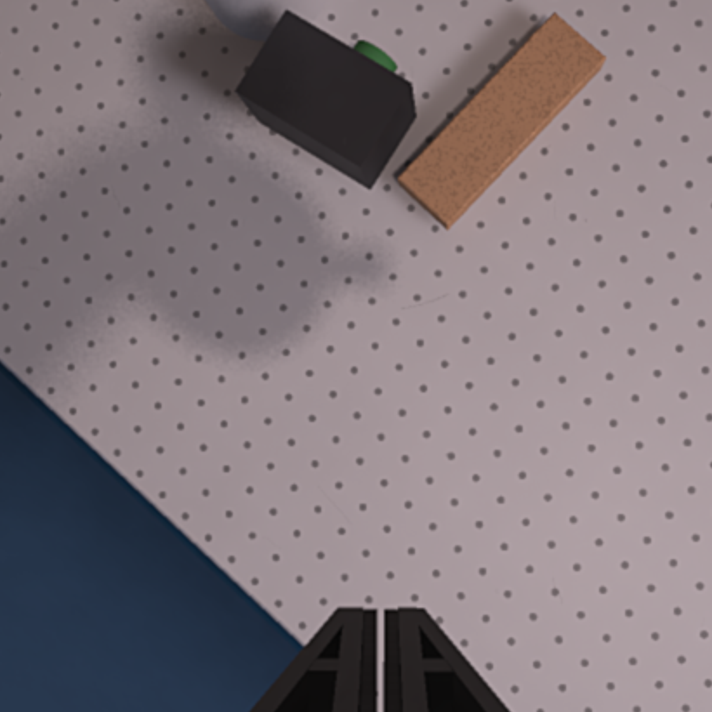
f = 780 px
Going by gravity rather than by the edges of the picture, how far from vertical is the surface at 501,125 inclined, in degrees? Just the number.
90
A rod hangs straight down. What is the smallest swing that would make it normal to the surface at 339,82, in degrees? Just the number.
0
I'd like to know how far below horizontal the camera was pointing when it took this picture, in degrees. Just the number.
83
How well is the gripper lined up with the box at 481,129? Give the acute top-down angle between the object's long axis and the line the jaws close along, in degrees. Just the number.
46
